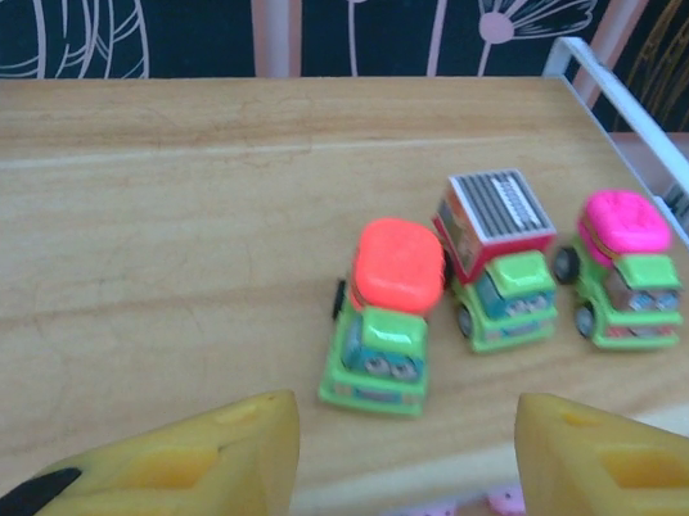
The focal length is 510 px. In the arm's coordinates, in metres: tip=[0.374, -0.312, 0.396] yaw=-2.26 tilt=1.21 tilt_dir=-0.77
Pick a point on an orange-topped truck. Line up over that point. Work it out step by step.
Orange-topped truck: at (379, 331)
Where the gripper would land: (366, 498)
Gap right in the image ≈ -0.003 m
Gap up in the image ≈ 0.033 m
Image right, in the arm's axes = (cos(yaw), sin(yaw)) = (cos(-2.26), sin(-2.26)) = (-0.636, -0.772)
Image up, in the arm's axes = (-sin(yaw), cos(yaw)) = (0.772, -0.636)
Move = gap right × image right + gap up × image up = -0.003 × (-0.636, -0.772) + 0.033 × (0.772, -0.636) = (0.027, -0.019) m
Target = tip + move = (0.374, -0.312) + (0.027, -0.019) = (0.401, -0.331) m
Length of the move = √(0.027² + (-0.019)²) = 0.033 m
Lined up already (within 0.02 m)? 0.033 ≥ 0.02, so no
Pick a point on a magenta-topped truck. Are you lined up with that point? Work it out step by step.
Magenta-topped truck: at (624, 265)
Where the gripper would land: (366, 498)
Gap right in the image ≈ 0.076 m
Gap up in the image ≈ 0.064 m
Image right, in the arm's axes = (cos(yaw), sin(yaw)) = (cos(-2.26), sin(-2.26)) = (-0.636, -0.772)
Image up, in the arm's axes = (-sin(yaw), cos(yaw)) = (0.772, -0.636)
Move = gap right × image right + gap up × image up = 0.076 × (-0.636, -0.772) + 0.064 × (0.772, -0.636) = (0.001, -0.099) m
Target = tip + move = (0.374, -0.312) + (0.001, -0.099) = (0.375, -0.411) m
Length of the move = √(0.001² + (-0.099)²) = 0.099 m
Lined up (within 0.02 m)? 0.099 ≥ 0.02, so no
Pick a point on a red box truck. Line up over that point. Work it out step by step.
Red box truck: at (495, 257)
Where the gripper would land: (366, 498)
Gap right in the image ≈ 0.032 m
Gap up in the image ≈ 0.062 m
Image right, in the arm's axes = (cos(yaw), sin(yaw)) = (cos(-2.26), sin(-2.26)) = (-0.636, -0.772)
Image up, in the arm's axes = (-sin(yaw), cos(yaw)) = (0.772, -0.636)
Move = gap right × image right + gap up × image up = 0.032 × (-0.636, -0.772) + 0.062 × (0.772, -0.636) = (0.028, -0.064) m
Target = tip + move = (0.374, -0.312) + (0.028, -0.064) = (0.402, -0.376) m
Length of the move = √(0.028² + (-0.064)²) = 0.070 m
Lined up already (within 0.02 m)? 0.070 ≥ 0.02, so no
